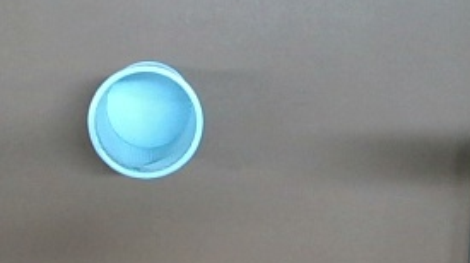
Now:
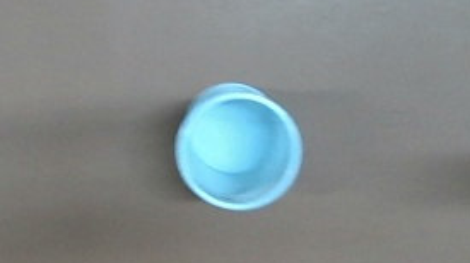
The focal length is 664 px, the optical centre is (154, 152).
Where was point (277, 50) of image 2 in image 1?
[191, 30]
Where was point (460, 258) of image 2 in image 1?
[363, 231]
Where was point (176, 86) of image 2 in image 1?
[94, 63]
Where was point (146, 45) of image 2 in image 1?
[65, 22]
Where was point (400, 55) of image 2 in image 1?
[306, 37]
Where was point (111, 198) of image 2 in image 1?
[32, 171]
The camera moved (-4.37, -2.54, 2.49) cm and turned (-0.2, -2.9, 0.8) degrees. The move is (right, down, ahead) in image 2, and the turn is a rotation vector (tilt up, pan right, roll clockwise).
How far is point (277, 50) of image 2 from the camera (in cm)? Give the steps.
Same point in image 1: (191, 30)
Lens distortion: small
Corrected for the turn = (191, 30) rotated by (0.2, 2.9, -0.8) degrees = (223, 26)
Disparity in x = 223 - 277 = -54 px
Pixels from centre = 223 - 154 = 69 px
Depth = (focal length * move right - pixels from centre * move ahead) / disparity = (664 * (-4.37) - 69 * 2.49) / (-54) = (-2901.68 - 171.81) / (-54) = -3073.49 / (-54) = 56.9 cm
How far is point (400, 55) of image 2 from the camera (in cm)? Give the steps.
Same point in image 1: (306, 37)
Lens distortion: small
Corrected for the turn = (306, 37) rotated by (0.2, 2.9, -0.8) degrees = (340, 31)
Disparity in x = 340 - 400 = -60 px
Pixels from centre = 340 - 154 = 186 px
Depth = (focal length * move right - pixels from centre * move ahead) / disparity = (664 * (-4.37) - 186 * 2.49) / (-60) = (-2901.68 - 463.14) / (-60) = -3364.82 / (-60) = 56.1 cm
